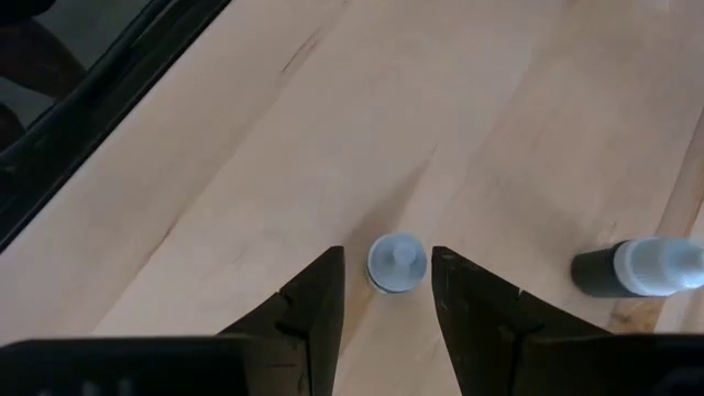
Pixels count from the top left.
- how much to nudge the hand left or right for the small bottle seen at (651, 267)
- 76 mm to the right
